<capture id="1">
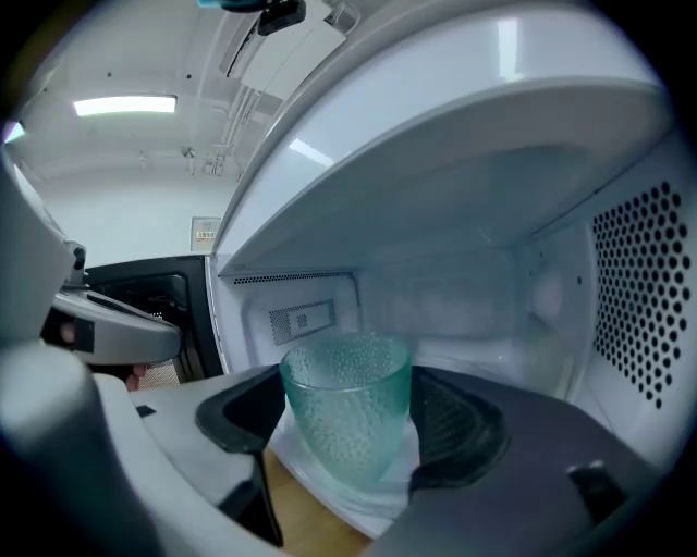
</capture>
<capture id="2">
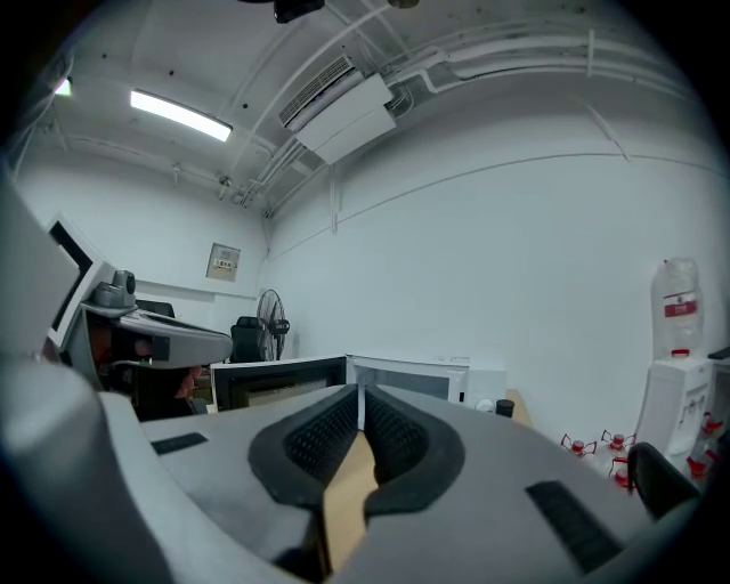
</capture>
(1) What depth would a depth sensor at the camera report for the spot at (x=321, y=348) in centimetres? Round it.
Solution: 156 cm.
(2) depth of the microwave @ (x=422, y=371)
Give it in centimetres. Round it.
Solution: 39 cm.
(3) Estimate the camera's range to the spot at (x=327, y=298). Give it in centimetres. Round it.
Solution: 160 cm.
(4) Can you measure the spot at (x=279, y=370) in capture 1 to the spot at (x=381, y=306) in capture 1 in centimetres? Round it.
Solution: 28 cm.
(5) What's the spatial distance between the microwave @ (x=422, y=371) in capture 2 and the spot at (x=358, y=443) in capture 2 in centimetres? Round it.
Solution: 28 cm.
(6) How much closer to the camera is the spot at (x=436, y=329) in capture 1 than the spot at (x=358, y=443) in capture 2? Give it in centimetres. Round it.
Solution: 12 cm.
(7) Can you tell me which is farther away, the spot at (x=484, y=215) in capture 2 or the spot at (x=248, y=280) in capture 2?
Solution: The spot at (x=248, y=280) in capture 2.
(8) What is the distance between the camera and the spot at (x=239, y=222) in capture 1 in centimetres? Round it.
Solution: 8 cm.
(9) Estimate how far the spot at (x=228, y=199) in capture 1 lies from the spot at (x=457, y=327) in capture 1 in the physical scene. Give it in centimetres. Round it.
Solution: 323 cm.
